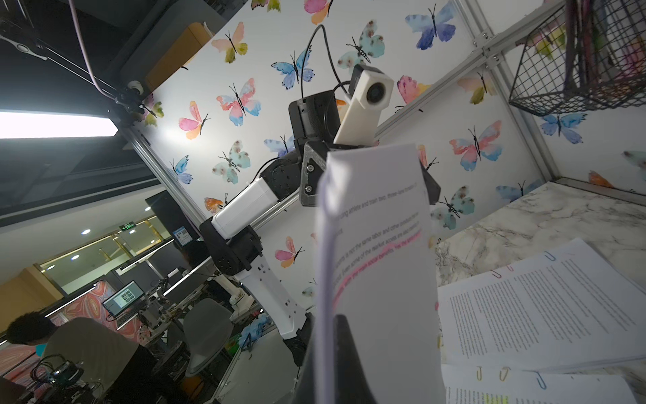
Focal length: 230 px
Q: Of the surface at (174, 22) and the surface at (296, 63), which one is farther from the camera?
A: The surface at (174, 22).
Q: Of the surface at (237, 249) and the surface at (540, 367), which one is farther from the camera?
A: The surface at (237, 249).
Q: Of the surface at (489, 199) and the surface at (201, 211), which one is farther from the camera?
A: The surface at (201, 211).
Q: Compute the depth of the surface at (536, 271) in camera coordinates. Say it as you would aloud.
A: Forty-five centimetres.
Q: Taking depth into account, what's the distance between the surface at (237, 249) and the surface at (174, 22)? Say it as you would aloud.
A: Two hundred thirty-five centimetres.
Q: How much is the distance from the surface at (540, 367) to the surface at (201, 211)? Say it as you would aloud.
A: Ninety-six centimetres.
